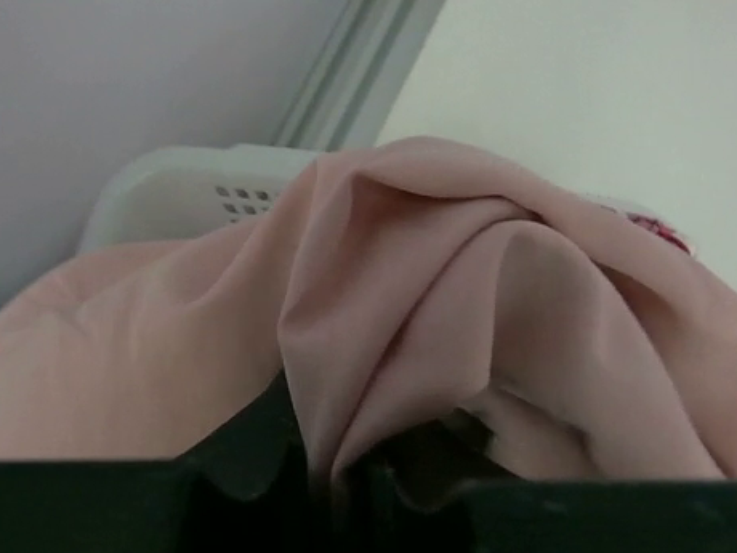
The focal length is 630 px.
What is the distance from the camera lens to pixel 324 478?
0.274ft

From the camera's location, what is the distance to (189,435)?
0.156m

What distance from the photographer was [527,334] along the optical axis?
102 millimetres

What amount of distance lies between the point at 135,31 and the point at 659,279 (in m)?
0.252

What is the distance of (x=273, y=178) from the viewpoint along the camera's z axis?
0.928 feet

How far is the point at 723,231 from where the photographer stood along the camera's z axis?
1.137 ft

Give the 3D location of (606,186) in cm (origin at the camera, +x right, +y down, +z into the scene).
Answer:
(13.4, -5.1, 36.1)

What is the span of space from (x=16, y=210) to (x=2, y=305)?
45 mm

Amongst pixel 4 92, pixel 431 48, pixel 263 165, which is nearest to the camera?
pixel 4 92

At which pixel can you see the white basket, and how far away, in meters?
(189, 180), 0.296 meters

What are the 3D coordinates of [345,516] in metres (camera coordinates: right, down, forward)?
(-0.003, 0.030, 0.079)

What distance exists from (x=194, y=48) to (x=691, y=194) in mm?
280

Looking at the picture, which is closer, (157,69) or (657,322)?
(657,322)

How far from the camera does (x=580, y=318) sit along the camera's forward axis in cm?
9.9

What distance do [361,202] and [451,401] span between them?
33mm

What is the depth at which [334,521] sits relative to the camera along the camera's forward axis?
0.080 metres

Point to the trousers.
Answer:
(342, 324)

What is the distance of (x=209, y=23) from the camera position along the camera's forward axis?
0.322m

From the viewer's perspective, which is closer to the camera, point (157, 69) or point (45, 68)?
point (45, 68)
